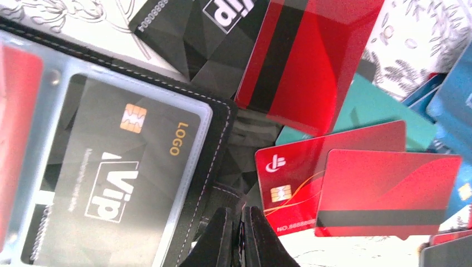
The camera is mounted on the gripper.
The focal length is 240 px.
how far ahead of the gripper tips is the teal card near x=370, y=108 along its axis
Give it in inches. Approx. 2 in
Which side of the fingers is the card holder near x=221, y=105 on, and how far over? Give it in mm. Left by 10 mm
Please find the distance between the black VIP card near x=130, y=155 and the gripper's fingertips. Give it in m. Approx. 0.05 m
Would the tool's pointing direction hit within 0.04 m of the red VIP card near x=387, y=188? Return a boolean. False
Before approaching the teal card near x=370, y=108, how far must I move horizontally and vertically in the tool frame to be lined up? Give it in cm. Right by 7 cm and up by 3 cm
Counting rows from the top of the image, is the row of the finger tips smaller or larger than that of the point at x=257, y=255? Smaller
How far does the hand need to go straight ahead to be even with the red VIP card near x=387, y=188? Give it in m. Approx. 0.04 m
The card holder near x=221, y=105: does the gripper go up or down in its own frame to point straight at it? Up
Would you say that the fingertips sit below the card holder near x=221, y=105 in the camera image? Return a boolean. True
